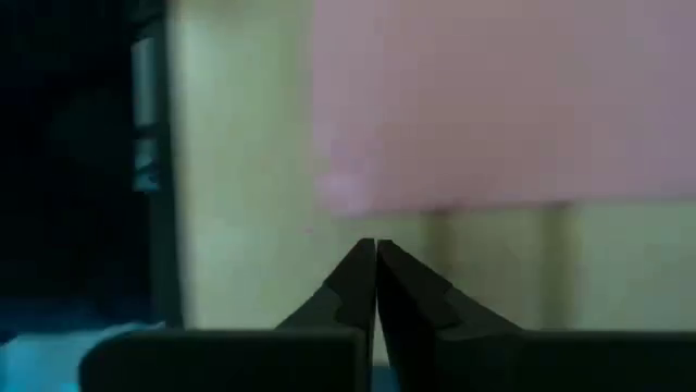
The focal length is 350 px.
how far apart the surface at 617,229 and the surface at 207,239
Approximately 14.0 cm.

What's the distance from my viewpoint to the surface at 207,239?
Approximately 14.7 cm.

I'm wondering how far the surface at 673,337 is from the surface at 346,75.
Approximately 10.6 cm.

Please report the distance between the lens and the surface at 617,229.
Approximately 9.2 cm.

Estimate how far from the lens the surface at 233,192 is.
Approximately 14.1 cm.

Compare the depth of the surface at 295,308 and the surface at 673,337; which is closer to the camera?
The surface at 673,337.

From where the camera stands, is the surface at 346,75 or the surface at 219,28 closer?
The surface at 346,75.

